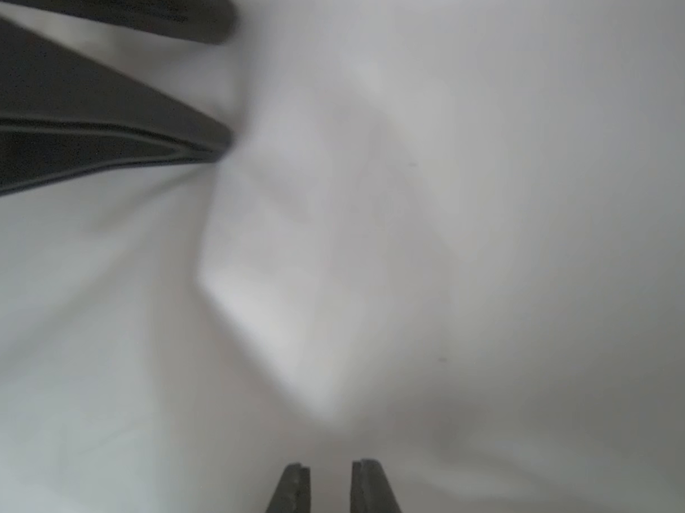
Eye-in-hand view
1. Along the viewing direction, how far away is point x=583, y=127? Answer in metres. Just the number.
0.124
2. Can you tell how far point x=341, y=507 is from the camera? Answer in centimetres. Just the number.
13.1
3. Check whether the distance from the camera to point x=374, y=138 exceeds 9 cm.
yes
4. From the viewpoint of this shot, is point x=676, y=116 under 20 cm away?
yes
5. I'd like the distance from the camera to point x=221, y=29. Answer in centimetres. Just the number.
11.9
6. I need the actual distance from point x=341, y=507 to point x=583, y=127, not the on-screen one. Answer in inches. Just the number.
5.3
